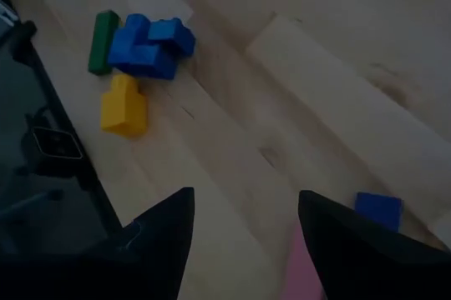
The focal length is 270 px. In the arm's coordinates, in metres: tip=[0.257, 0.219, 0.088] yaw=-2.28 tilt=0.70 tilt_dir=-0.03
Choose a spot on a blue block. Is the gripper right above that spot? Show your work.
Blue block: pixel (380, 207)
Spot straight below the gripper: (304, 196)
Offset right in the image ~ 0.048 m
Offset up in the image ~ -0.007 m
Image right, in the arm's axes = (cos(yaw), sin(yaw)) = (cos(-2.28), sin(-2.28)) = (-0.651, -0.759)
Image up, in the arm's axes = (-sin(yaw), cos(yaw)) = (0.759, -0.651)
Move = offset right * image right + offset up * image up = 0.048 * (-0.651, -0.759) + (-0.007) * (0.759, -0.651) = (-0.037, -0.032) m
Goal = tip + move = (0.257, 0.219) + (-0.037, -0.032) = (0.220, 0.187) m
Distance to move = sqrt((-0.037)**2 + (-0.032)**2) = 0.049 m
Lined up (within 0.02 m)? 0.049 >= 0.02, so no
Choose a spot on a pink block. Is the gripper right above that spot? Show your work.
Pink block: pixel (300, 266)
Spot straight below the gripper: (304, 196)
Offset right in the image ~ -0.001 m
Offset up in the image ~ -0.045 m
Image right, in the arm's axes = (cos(yaw), sin(yaw)) = (cos(-2.28), sin(-2.28)) = (-0.651, -0.759)
Image up, in the arm's axes = (-sin(yaw), cos(yaw)) = (0.759, -0.651)
Move = offset right * image right + offset up * image up = -0.001 * (-0.651, -0.759) + (-0.045) * (0.759, -0.651) = (-0.034, 0.030) m
Goal = tip + move = (0.257, 0.219) + (-0.034, 0.030) = (0.223, 0.249) m
Distance to move = sqrt((-0.034)**2 + 0.030**2) = 0.045 m
Lined up (within 0.02 m)? 0.045 >= 0.02, so no
